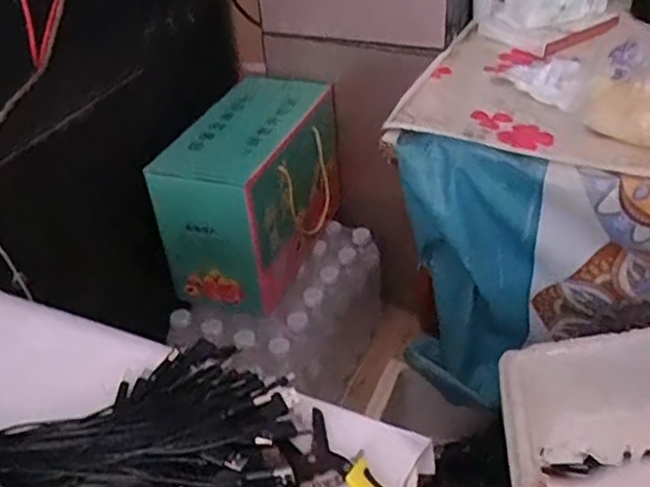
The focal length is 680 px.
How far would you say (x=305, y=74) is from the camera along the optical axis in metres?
1.153

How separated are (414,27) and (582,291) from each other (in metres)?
0.493

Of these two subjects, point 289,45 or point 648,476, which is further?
point 289,45

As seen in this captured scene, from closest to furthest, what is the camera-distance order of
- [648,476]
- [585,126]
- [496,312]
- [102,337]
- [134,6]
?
[648,476] < [102,337] < [585,126] < [496,312] < [134,6]

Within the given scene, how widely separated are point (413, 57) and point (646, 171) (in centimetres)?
42.1

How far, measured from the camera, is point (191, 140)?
100.3 cm

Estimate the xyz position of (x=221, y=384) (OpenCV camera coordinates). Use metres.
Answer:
(-0.078, 0.106, 0.515)

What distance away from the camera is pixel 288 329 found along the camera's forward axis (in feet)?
3.389

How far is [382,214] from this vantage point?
4.164 feet

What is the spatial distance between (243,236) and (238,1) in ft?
1.376

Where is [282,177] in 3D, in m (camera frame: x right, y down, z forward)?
(-0.062, -0.096, 0.999)

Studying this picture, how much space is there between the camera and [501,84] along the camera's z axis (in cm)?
89.8

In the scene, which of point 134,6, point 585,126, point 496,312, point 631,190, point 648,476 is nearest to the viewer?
point 648,476

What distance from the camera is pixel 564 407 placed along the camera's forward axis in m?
0.758

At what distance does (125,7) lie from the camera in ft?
3.428

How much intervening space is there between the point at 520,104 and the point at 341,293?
0.436m

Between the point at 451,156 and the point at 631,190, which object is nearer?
the point at 631,190

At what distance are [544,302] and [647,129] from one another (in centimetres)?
25.1

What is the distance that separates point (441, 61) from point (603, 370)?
47.4cm

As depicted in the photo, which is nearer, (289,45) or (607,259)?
(607,259)

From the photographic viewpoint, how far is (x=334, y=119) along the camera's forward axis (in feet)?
3.800

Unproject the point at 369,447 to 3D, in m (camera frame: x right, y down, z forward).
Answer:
(0.032, 0.148, 0.495)

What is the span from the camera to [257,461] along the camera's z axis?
18.46 inches
